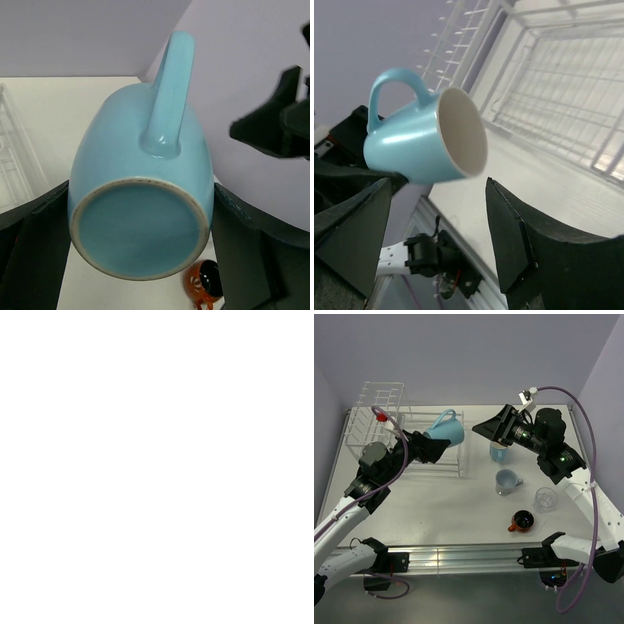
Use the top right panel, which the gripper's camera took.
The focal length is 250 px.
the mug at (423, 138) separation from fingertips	5.6 cm
